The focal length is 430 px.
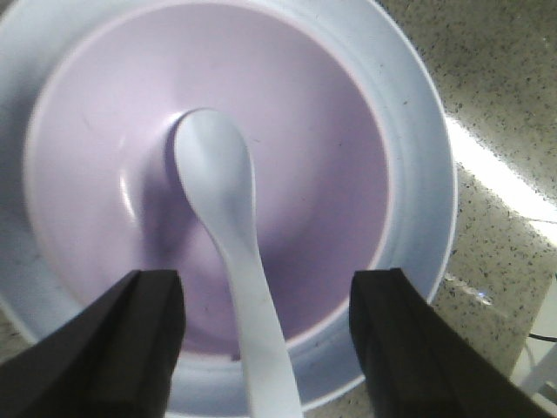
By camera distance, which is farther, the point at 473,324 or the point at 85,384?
the point at 473,324

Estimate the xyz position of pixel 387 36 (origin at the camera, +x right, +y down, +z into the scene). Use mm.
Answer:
(65, -83, 230)

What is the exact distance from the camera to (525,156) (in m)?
0.287

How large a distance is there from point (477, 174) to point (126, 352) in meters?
0.250

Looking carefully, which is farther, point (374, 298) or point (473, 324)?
point (473, 324)

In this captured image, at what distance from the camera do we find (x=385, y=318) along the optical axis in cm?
9.8

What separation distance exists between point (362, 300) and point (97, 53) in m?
0.133

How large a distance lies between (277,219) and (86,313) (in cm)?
12.8

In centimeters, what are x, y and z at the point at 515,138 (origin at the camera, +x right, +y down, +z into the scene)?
(16.6, -3.6, 28.8)

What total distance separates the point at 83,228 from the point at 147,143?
0.168 feet

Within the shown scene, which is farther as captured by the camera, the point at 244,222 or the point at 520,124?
the point at 520,124

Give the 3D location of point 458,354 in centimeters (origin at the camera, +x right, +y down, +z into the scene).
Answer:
(3.6, 3.1, 8.2)

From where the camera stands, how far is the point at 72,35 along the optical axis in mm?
201

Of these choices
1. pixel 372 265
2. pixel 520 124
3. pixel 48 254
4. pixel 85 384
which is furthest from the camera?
pixel 520 124

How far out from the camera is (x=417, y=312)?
0.323ft

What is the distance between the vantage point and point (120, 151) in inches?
7.85

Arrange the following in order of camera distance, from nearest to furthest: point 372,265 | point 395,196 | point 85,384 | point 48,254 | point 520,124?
point 85,384 < point 48,254 < point 372,265 < point 395,196 < point 520,124

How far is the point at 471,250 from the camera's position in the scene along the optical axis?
261mm

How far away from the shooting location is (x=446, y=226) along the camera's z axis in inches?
8.55

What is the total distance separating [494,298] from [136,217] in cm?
21.1

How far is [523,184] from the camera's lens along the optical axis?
0.924ft

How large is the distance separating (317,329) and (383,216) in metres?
0.052

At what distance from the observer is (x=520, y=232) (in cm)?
27.3
